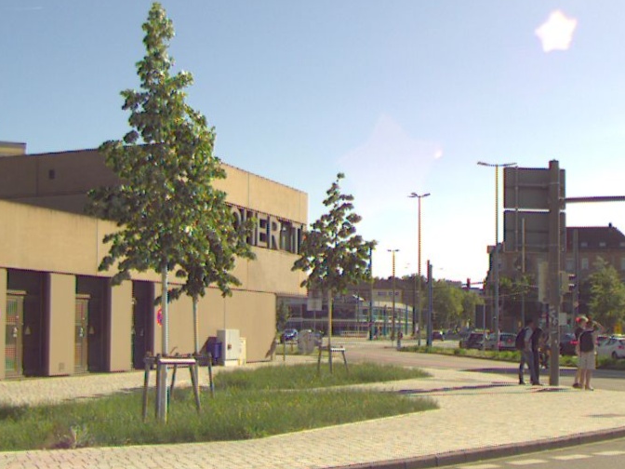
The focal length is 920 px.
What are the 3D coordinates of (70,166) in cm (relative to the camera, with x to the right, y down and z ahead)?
(-881, -236, 3298)

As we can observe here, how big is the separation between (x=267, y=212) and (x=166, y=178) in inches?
1029

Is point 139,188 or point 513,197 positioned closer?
point 139,188

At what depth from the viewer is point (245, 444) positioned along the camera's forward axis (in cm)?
1042

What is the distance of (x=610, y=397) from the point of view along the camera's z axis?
18.1 metres

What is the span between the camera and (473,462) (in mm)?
9624

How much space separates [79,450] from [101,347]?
1848 cm

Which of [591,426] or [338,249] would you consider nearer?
[591,426]

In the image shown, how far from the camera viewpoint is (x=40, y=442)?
11.1m

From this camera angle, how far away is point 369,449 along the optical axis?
9804 mm

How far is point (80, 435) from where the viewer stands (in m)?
11.4

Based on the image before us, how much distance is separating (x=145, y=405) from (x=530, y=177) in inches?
629

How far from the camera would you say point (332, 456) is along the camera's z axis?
958cm

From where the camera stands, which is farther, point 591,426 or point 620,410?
point 620,410

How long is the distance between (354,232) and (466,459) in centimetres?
1649

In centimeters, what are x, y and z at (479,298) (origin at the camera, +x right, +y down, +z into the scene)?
(1125, 418, 6263)

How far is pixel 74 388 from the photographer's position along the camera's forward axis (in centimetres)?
2074

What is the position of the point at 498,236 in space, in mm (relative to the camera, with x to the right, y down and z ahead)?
(5352, 80, 26785)

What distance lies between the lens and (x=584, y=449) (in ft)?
35.1

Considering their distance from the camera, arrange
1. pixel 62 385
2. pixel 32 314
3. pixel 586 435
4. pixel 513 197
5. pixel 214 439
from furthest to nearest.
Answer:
pixel 513 197 > pixel 32 314 > pixel 62 385 > pixel 586 435 > pixel 214 439

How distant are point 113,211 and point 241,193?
23.6 metres

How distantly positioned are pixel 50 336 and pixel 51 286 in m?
1.38

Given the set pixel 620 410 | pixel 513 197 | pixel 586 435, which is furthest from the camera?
pixel 513 197
